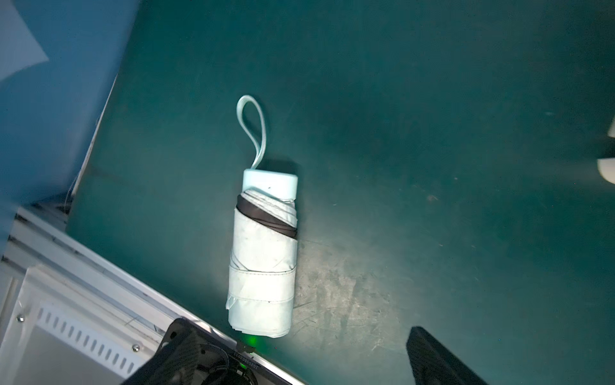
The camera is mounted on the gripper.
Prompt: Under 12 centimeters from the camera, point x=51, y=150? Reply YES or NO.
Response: NO.

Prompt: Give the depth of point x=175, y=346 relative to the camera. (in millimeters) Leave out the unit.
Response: 79

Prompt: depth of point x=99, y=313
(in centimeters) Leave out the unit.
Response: 27.4

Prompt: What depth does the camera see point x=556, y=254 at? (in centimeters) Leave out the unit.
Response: 22.1

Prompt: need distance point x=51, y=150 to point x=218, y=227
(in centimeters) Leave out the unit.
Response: 21.4

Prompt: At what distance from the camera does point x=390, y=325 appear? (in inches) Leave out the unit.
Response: 9.8

